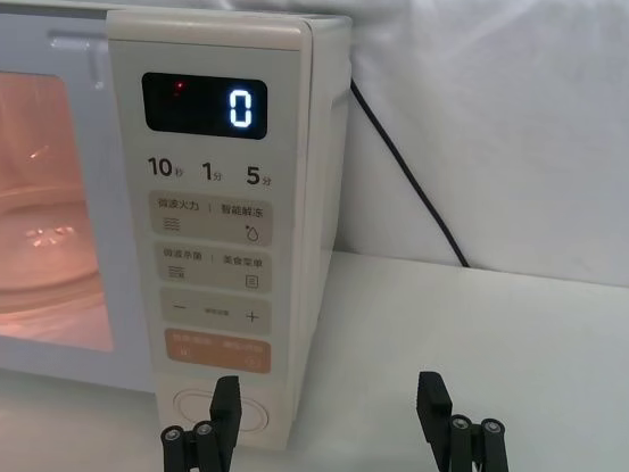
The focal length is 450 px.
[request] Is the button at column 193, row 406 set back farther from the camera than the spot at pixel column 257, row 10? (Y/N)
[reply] N
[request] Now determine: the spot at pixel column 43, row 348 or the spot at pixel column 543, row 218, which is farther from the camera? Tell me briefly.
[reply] The spot at pixel column 543, row 218 is farther.
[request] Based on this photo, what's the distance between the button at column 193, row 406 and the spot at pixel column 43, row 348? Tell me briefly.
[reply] Roughly 0.101 m in a straight line.
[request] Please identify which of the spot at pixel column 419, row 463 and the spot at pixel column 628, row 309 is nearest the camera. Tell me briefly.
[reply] The nearer one is the spot at pixel column 419, row 463.
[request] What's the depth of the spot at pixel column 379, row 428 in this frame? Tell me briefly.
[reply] 0.315 m.
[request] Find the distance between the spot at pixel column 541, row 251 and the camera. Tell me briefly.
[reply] The depth is 0.496 m.
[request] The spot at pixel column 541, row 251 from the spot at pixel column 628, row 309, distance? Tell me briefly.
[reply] Roughly 0.100 m in a straight line.
